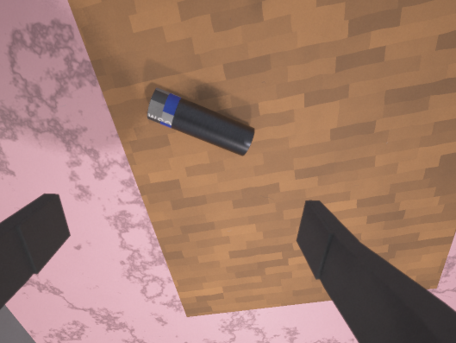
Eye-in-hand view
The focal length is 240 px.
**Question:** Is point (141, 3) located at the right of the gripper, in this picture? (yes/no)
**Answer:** No.

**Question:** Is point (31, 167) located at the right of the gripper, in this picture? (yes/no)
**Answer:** No.

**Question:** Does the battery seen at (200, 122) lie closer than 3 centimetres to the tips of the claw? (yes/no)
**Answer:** No.

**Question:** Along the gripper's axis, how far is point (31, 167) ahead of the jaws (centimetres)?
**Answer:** 9.4 centimetres.

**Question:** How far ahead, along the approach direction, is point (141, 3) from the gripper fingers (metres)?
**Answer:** 0.090 metres.

